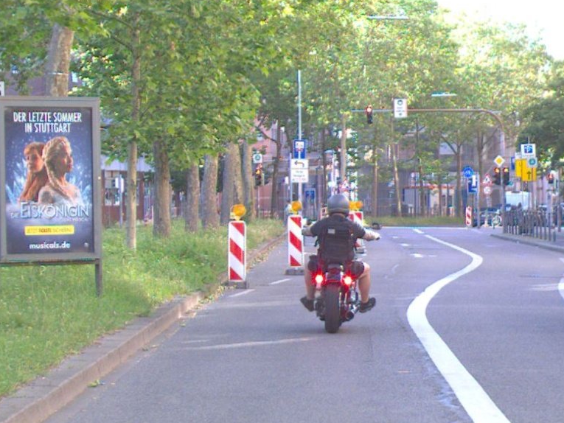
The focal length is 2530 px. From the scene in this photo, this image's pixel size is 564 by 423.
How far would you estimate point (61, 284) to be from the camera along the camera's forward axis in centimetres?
2856

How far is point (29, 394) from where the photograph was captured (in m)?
17.3

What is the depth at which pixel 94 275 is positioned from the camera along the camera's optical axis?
1237 inches

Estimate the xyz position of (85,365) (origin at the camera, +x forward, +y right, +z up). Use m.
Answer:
(20.48, -1.59, -1.24)

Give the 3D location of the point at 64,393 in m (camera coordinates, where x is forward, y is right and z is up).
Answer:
(17.37, -1.49, -1.25)

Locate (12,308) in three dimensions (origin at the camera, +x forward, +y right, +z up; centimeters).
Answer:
(2475, -264, -94)

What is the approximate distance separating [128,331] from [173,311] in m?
4.50

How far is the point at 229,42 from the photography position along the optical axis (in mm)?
46564

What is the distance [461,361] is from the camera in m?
23.6

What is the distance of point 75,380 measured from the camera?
18678 millimetres

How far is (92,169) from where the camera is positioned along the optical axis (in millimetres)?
30000

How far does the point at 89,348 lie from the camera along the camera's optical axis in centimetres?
2193

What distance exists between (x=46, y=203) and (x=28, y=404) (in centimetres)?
1328

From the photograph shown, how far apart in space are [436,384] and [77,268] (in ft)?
39.1

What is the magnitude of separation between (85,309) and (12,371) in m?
9.09

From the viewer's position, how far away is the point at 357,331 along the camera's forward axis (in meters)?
28.3

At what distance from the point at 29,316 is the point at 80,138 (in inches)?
222
